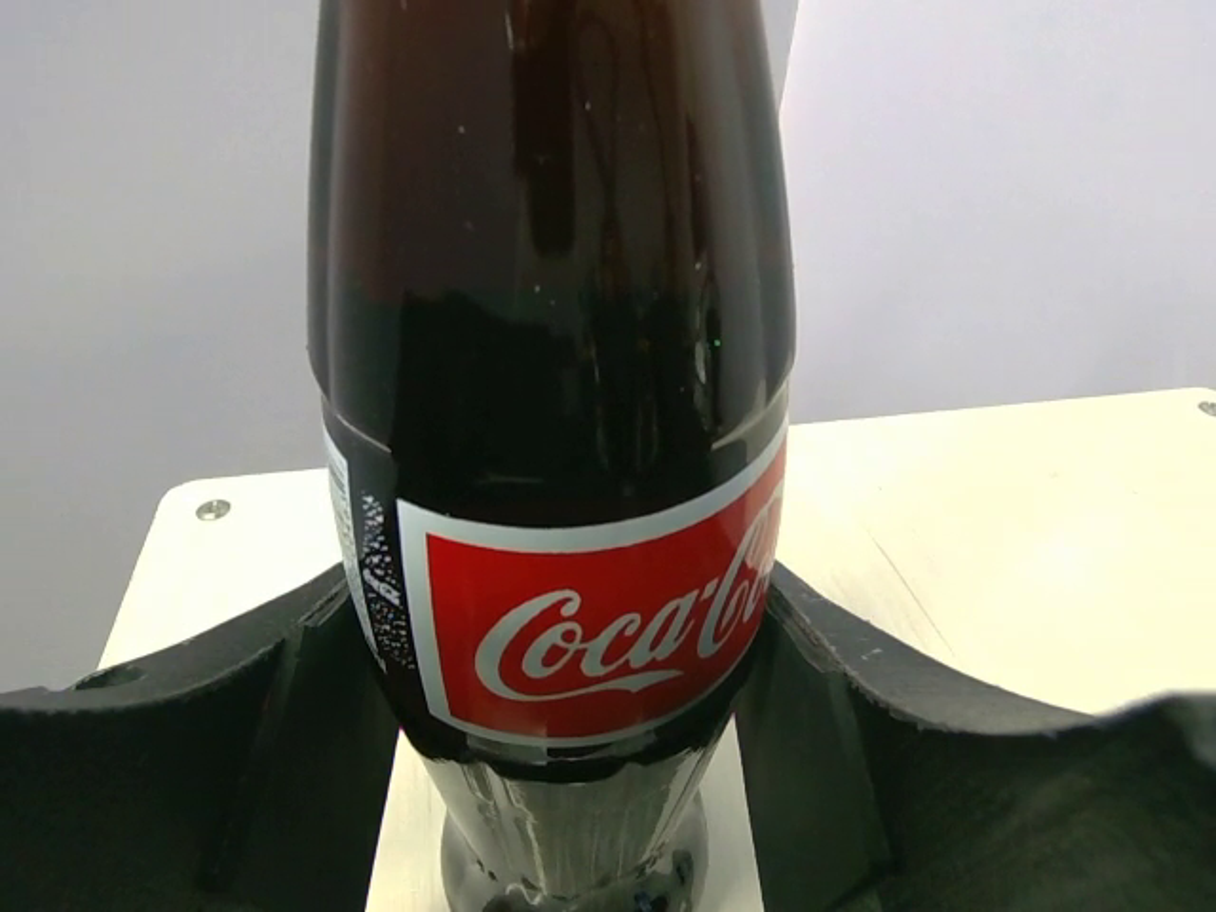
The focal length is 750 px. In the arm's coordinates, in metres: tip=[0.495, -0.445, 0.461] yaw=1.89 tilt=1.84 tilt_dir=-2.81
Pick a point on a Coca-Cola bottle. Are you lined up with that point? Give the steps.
Coca-Cola bottle: pixel (551, 299)
Going straight down, the gripper lands at: (567, 791)
Offset right in the image ≈ -0.002 m
Offset up in the image ≈ -0.052 m, ignoring height (the point only appears above the landing spot because of the viewpoint)
Image right, in the arm's axes = (cos(yaw), sin(yaw)) = (cos(1.89), sin(1.89)) = (-0.314, 0.949)
Image up, in the arm's axes = (-sin(yaw), cos(yaw)) = (-0.949, -0.314)
Move = offset right × image right + offset up × image up = -0.002 × (-0.314, 0.949) + (-0.052) × (-0.949, -0.314) = (0.050, 0.014) m
Target = tip + move = (0.495, -0.445) + (0.050, 0.014) = (0.545, -0.431) m
Length of the move = √(0.050² + 0.014²) = 0.052 m
Lined up (within 0.02 m)? 0.052 ≥ 0.02, so no
